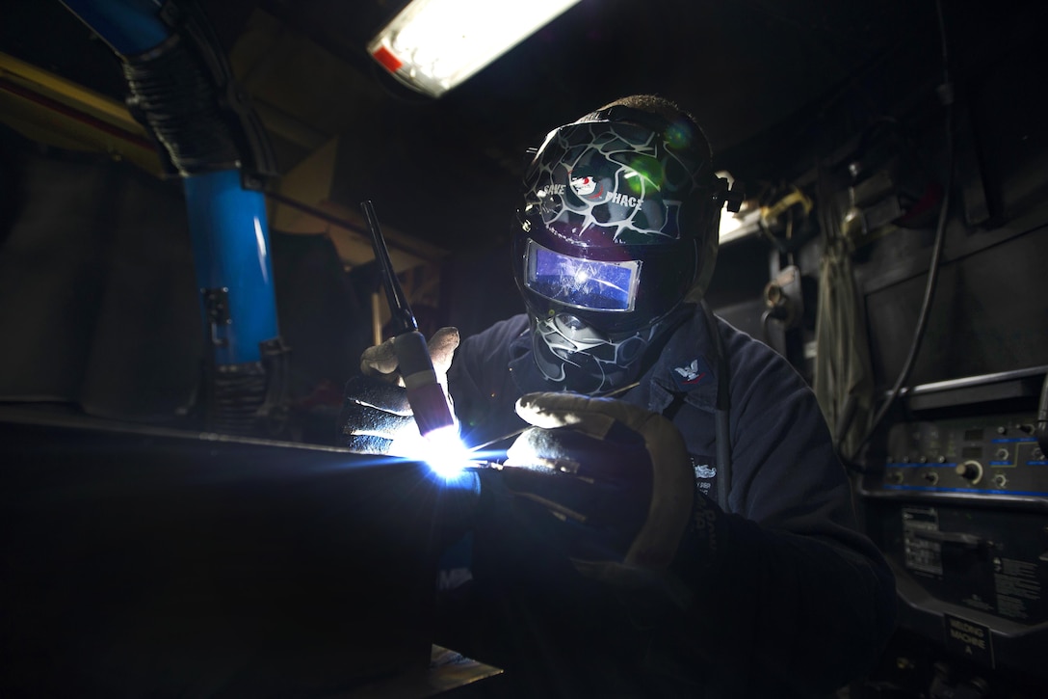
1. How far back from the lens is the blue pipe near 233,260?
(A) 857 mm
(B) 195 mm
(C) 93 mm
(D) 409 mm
A
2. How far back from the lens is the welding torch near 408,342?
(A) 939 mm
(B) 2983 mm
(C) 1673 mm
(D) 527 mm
D
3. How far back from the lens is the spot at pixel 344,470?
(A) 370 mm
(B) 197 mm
A
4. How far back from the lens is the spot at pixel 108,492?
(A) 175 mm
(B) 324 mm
B
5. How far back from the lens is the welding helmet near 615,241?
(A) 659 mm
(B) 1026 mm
A
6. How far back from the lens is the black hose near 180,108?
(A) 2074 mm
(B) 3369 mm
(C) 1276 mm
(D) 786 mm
D
